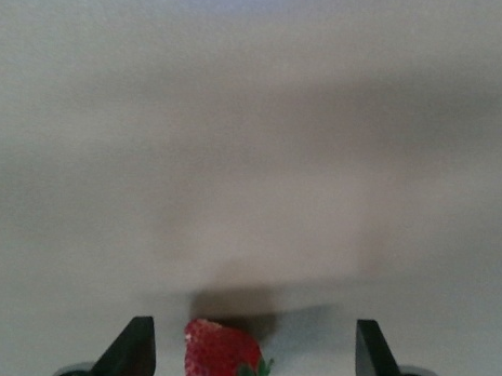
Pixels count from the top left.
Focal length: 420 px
Q: From the wrist camera, does the red strawberry located at <226, 370> show up left or right of the gripper? Format: JSON
A: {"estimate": "left"}
Q: What's the camera's distance to the red strawberry located at <226, 370>? I need it in cm. Format: JSON
A: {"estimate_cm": 15.5}
